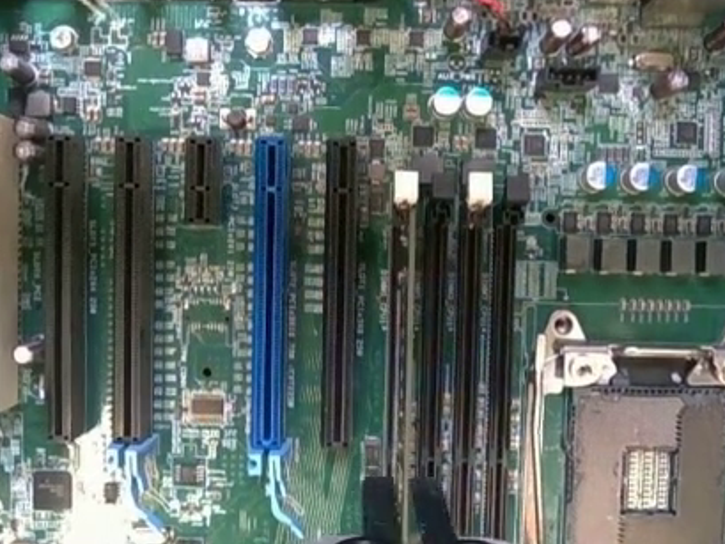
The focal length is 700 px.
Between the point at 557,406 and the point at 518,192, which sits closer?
the point at 518,192

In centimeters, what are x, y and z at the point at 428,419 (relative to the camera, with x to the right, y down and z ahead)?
(2.0, 4.5, 21.1)

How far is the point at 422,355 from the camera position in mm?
210

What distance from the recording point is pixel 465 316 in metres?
0.210

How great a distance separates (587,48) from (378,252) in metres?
0.085

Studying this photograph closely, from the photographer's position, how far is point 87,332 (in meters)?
0.210

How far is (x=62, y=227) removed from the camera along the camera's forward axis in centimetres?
20.3

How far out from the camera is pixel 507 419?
0.210 meters

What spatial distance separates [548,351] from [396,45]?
4.06 inches

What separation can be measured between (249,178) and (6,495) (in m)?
0.123

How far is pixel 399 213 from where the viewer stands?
0.664 ft

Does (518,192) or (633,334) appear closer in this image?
(518,192)

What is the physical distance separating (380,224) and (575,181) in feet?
0.197

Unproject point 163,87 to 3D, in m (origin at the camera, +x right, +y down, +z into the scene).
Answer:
(-0.060, -0.055, 0.209)

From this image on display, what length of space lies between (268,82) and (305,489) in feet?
0.408

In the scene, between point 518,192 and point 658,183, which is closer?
point 518,192

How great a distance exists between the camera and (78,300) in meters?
0.206

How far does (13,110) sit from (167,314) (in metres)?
0.076

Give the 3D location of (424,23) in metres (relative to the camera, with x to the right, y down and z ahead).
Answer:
(0.019, -0.074, 0.210)

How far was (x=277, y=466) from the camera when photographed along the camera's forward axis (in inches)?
7.86

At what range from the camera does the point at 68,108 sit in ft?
0.681
